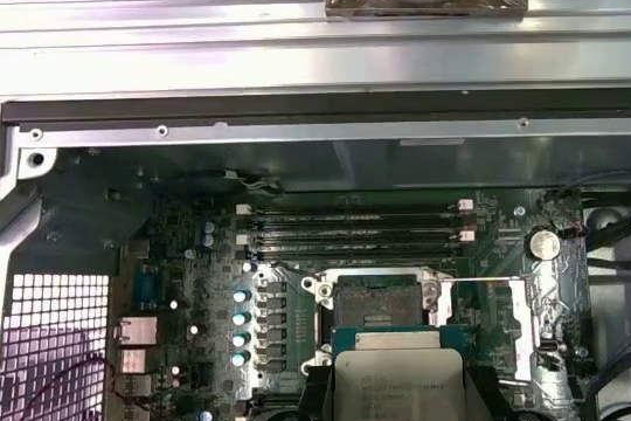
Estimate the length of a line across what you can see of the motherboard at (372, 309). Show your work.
True size ≈ 30.4 cm
Opposite edges: (132, 309), (589, 309)
Size in the image = 589 - 132 = 457 px
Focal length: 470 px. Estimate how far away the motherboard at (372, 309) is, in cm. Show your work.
Distance = focal length × true size / size in the image = 470 × 30.4 / 457 = 31.3 cm
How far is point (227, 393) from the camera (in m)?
0.305
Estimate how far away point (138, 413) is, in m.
0.290
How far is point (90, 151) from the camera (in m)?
0.192
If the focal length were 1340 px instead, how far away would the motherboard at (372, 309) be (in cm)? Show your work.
Distance = focal length × true size / size in the image = 1340 × 30.4 / 457 = 89.1 cm
